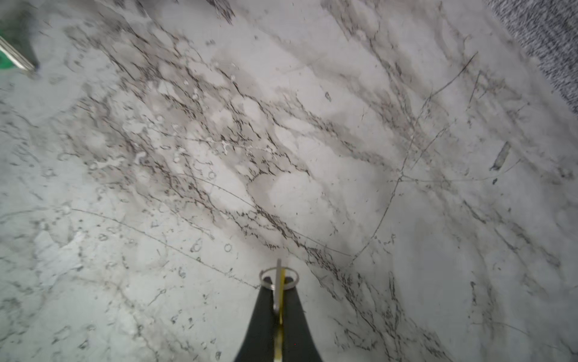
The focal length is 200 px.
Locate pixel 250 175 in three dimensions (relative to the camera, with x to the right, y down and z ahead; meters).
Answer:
(-0.025, 0.001, 0.167)

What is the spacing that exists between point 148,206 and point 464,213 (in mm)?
283

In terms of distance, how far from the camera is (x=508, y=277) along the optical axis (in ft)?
0.639

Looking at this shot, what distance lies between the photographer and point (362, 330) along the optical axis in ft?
0.526

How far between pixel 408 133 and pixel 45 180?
30.2 centimetres

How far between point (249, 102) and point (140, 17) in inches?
4.55

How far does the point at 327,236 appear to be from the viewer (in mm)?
169

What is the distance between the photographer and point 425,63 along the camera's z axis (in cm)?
22.7

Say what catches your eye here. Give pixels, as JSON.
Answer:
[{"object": "green tag", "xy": [5, 61]}, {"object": "small split ring", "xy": [265, 280]}]

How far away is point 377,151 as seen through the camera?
19.4 centimetres

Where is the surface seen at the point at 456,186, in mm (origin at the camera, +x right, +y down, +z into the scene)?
(178, 12, 203)

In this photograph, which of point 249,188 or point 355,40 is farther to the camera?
point 355,40

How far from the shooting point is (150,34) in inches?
6.82

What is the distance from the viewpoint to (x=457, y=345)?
0.173m

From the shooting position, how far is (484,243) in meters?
0.197

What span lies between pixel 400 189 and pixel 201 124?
18.7cm

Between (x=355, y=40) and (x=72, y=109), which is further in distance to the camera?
(x=355, y=40)

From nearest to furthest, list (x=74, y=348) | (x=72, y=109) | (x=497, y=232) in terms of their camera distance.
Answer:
1. (x=74, y=348)
2. (x=72, y=109)
3. (x=497, y=232)
